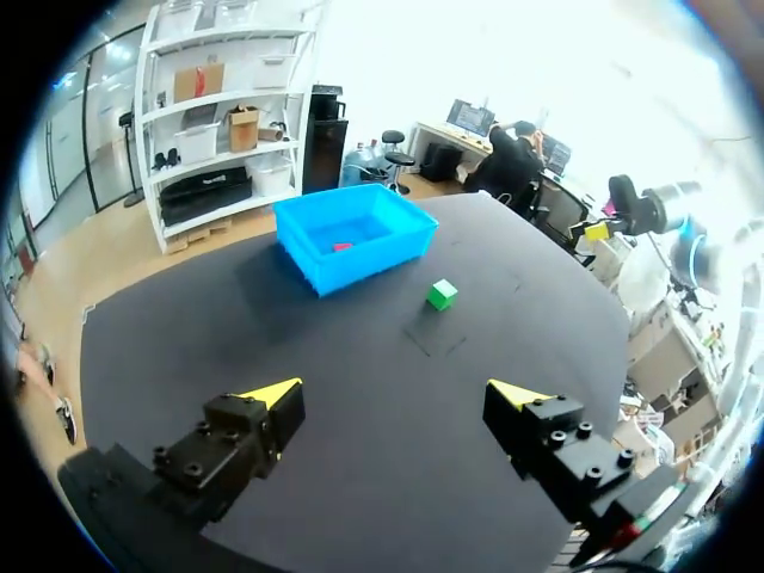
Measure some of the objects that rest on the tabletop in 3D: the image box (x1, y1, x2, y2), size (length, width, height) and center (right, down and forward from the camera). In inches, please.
- green cube: [427, 279, 458, 312], [1.4, 1.1, 1.1], [3.4, 0.7, 14.3] in

